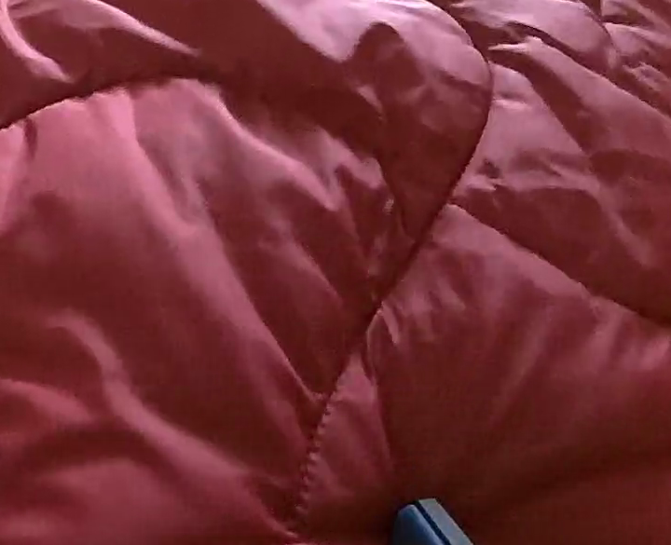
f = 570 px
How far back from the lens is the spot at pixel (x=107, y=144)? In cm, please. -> about 11.6 cm
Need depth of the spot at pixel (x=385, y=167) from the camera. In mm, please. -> about 131 mm
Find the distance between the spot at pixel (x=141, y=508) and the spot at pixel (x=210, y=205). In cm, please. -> about 6.0 cm
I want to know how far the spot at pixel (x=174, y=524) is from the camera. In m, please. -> about 0.087 m
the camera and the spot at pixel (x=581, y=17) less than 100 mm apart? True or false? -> false
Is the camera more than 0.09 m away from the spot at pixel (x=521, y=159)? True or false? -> true
